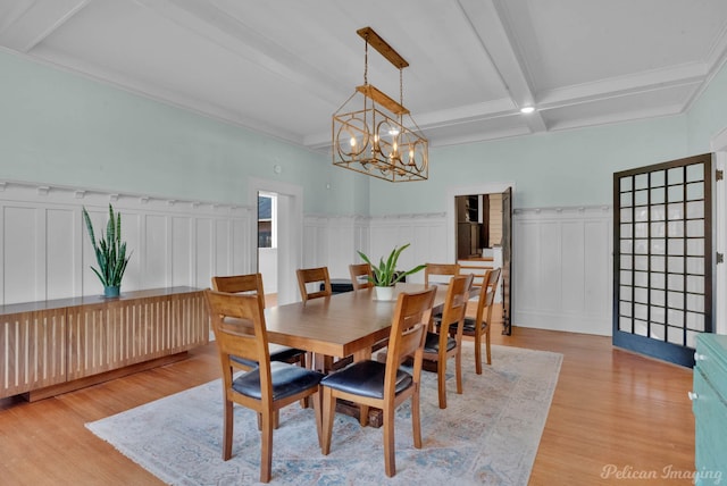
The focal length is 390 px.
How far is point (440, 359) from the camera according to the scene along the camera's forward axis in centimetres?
253

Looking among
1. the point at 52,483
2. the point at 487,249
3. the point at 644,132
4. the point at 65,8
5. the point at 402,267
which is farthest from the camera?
the point at 487,249

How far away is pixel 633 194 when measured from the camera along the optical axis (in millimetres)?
4086

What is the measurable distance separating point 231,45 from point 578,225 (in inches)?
174

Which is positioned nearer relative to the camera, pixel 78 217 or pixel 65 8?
pixel 65 8

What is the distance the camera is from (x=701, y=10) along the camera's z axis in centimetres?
254

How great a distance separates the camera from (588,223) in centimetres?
486

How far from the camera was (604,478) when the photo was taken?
188 centimetres

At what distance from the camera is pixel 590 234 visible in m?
4.86

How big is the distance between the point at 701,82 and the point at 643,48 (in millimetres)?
879

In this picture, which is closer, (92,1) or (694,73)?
(92,1)

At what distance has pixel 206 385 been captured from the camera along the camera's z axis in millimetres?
3076

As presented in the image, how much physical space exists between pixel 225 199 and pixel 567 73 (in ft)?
12.5

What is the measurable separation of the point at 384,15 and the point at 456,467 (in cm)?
276

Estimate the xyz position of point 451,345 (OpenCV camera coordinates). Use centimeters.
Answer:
(63, 74, 277)

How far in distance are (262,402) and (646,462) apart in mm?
1998

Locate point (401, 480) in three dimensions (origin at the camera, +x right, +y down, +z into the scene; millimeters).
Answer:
(182, 1138, 1848)

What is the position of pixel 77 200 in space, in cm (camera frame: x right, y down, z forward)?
(-247, -37, 333)

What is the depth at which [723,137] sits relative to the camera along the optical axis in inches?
121

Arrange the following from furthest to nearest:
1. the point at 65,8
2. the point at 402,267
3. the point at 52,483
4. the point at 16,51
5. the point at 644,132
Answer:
the point at 402,267
the point at 644,132
the point at 16,51
the point at 65,8
the point at 52,483

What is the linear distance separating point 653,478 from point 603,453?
0.79 feet

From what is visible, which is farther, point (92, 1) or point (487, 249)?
point (487, 249)

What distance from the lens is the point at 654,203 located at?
12.7 feet
